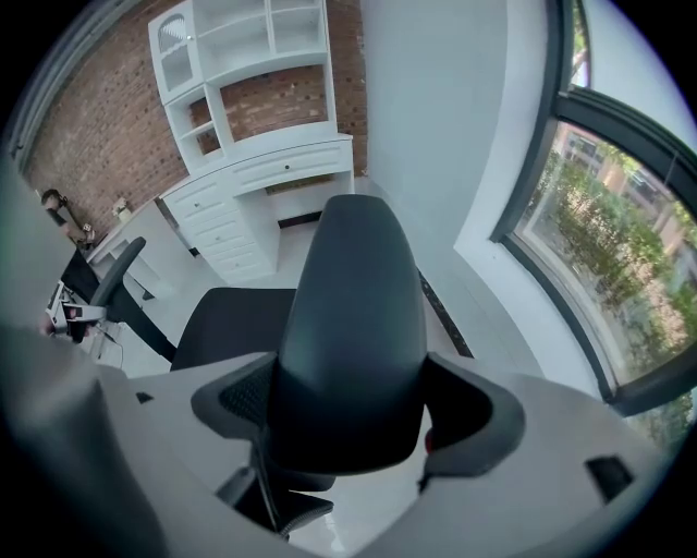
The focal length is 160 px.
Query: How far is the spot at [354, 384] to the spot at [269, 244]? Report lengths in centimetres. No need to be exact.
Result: Around 119 cm, point to point.
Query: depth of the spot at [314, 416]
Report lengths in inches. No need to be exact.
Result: It's about 3 in away.
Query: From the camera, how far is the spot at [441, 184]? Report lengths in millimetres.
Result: I'd say 573 mm.
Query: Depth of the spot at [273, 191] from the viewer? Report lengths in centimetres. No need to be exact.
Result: Its depth is about 121 cm.
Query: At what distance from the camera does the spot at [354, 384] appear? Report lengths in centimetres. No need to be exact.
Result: Close to 8 cm.
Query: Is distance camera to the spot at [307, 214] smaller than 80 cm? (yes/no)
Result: No
